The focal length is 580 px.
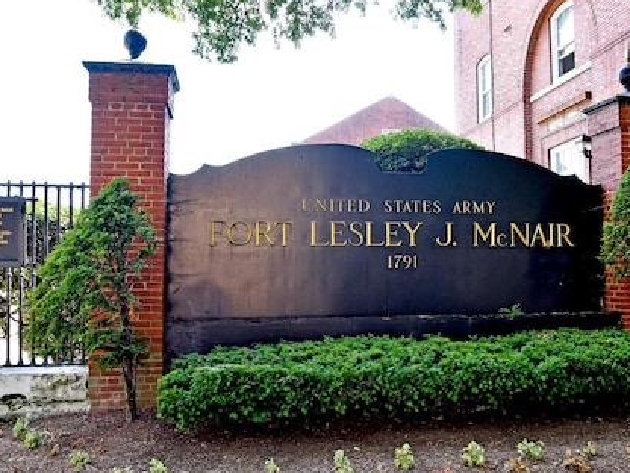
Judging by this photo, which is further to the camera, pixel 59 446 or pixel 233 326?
pixel 233 326

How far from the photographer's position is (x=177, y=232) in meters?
5.71

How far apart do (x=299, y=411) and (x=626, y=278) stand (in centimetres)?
389

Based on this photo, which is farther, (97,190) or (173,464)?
(97,190)

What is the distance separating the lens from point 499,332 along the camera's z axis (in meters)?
5.86

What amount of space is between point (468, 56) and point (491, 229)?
15370mm

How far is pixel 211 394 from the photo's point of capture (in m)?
4.29

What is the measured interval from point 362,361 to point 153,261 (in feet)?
7.21

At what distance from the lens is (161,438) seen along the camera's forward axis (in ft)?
15.2

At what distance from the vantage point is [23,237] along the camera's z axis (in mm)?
5741

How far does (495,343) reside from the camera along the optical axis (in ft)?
17.2

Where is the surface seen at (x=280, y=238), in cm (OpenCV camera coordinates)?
(-33, 3, 585)

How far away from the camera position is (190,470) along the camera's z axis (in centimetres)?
400

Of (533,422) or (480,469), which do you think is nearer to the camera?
(480,469)

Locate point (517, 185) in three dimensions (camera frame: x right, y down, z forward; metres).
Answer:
(2.24, -0.56, 6.25)

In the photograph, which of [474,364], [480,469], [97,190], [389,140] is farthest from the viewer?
[389,140]

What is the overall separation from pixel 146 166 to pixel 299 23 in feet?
17.7

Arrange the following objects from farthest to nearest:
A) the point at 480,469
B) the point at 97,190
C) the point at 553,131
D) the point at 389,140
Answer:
the point at 553,131
the point at 389,140
the point at 97,190
the point at 480,469

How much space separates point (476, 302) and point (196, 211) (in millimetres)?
3021

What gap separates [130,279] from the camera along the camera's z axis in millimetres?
5493

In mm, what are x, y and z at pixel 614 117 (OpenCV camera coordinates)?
(3374, -1346, 6273)

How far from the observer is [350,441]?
4.46m

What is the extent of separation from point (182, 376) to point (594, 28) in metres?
12.7
